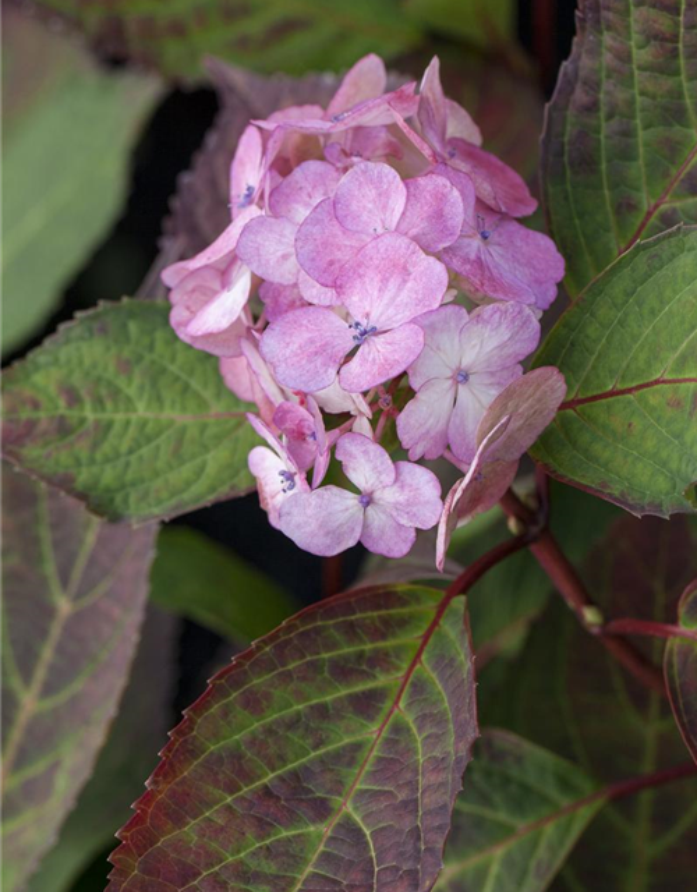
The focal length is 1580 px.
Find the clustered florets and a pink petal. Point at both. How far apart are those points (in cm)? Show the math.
Clustered florets: at (377, 311), depth ~ 33.5 cm
Pink petal: at (460, 495), depth ~ 32.9 cm
Gap in the image plane ~ 4.2 cm
Depth gap = 33.5 - 32.9 = 0.6 cm
Distance = sqrt(gap in the image plane**2 + depth gap**2) = sqrt(4.2**2 + 0.6**2) = 4.2 cm
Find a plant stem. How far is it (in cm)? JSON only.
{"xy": [579, 594], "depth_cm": 40.3}
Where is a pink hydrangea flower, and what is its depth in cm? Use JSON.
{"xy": [501, 448], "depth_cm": 34.1}
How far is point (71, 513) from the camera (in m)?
0.49
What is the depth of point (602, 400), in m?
0.36
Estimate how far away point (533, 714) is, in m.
0.50
